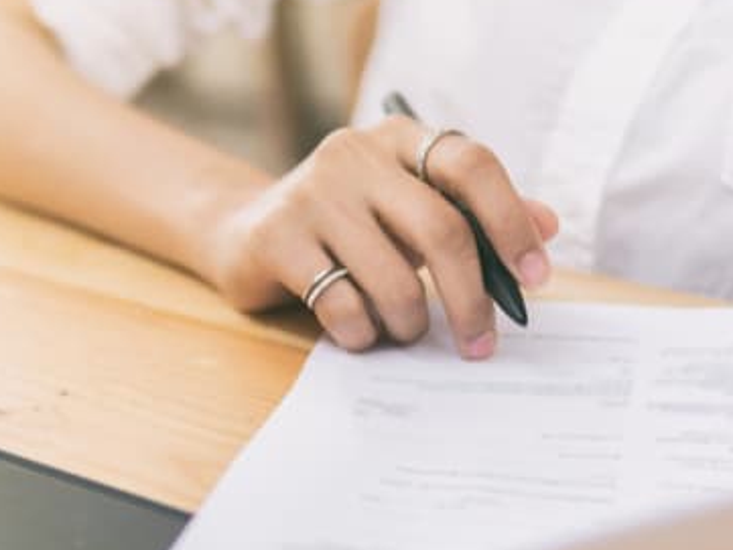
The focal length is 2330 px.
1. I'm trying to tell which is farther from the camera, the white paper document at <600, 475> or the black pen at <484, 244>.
The black pen.
